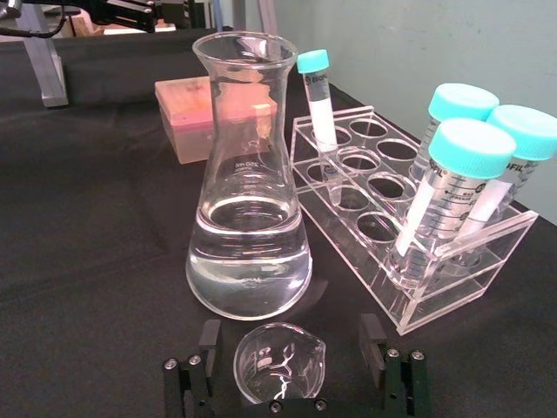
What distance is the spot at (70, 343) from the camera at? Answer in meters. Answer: About 0.198 m
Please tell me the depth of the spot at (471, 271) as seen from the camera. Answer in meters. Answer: About 0.206 m
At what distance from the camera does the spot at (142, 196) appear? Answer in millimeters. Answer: About 301 mm
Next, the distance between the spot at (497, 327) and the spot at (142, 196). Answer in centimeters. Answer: About 28.7 cm
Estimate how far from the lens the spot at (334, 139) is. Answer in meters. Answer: About 0.259 m
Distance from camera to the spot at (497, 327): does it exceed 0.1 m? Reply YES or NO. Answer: YES
